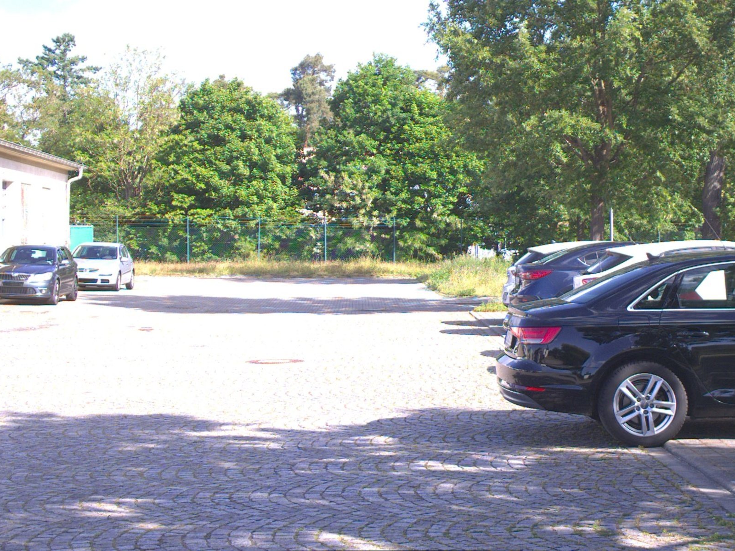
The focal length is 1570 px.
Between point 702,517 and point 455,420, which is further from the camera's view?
point 455,420

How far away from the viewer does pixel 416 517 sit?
930 centimetres

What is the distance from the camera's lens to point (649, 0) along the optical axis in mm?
30485

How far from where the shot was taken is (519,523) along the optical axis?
9.08 meters

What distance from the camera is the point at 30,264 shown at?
40.0m

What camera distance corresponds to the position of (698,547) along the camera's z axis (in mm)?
8208

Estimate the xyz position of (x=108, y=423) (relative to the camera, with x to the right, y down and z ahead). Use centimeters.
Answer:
(-251, 142, 1527)

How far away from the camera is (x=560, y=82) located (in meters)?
30.6

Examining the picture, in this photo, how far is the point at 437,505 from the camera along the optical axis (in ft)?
31.8

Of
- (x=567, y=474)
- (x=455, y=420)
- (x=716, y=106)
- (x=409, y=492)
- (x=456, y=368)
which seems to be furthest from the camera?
(x=716, y=106)

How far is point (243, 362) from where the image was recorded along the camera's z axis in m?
21.8

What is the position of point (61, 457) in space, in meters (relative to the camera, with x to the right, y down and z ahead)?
(-2.46, 1.45, 12.70)

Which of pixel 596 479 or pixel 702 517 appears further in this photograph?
pixel 596 479

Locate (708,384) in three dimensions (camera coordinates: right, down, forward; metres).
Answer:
(2.53, 0.80, 11.66)

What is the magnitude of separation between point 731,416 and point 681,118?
1998cm

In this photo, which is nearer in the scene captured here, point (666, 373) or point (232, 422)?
point (666, 373)

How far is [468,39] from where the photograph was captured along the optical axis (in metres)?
31.1

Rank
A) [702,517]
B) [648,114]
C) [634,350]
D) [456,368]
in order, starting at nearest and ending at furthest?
[702,517] < [634,350] < [456,368] < [648,114]

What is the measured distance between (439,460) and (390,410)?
3662mm

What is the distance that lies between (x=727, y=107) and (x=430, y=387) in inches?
661

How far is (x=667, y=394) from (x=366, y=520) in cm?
334

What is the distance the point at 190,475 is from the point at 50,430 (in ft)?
11.5

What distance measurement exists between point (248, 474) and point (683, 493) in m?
3.19
